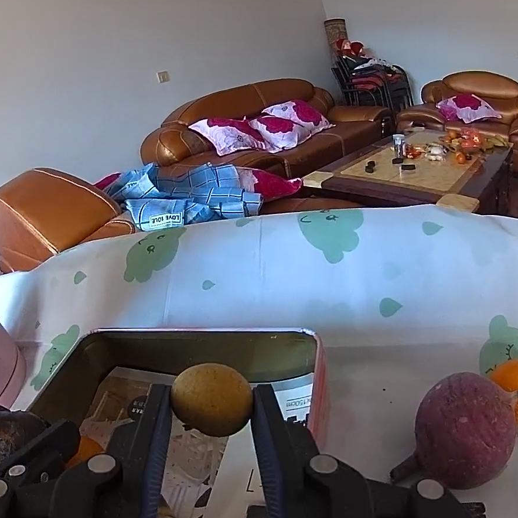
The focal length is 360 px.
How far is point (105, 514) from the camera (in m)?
0.066
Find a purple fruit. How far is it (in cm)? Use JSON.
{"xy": [466, 421], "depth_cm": 10.7}
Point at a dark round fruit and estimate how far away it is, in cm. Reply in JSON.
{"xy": [0, 434], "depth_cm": 13.9}
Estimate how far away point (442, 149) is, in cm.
140.7
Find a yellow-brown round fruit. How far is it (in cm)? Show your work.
Pixel: (211, 396)
Edges: (175, 379), (249, 416)
Size in pixels = √((249 − 175)² + (416 − 379)²) = 83 px
Real size ≈ 2.7 cm
Distance = focal length × real size ÷ size in pixels = 360 × 2.7 ÷ 83 = 11.7 cm
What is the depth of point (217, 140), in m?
2.143
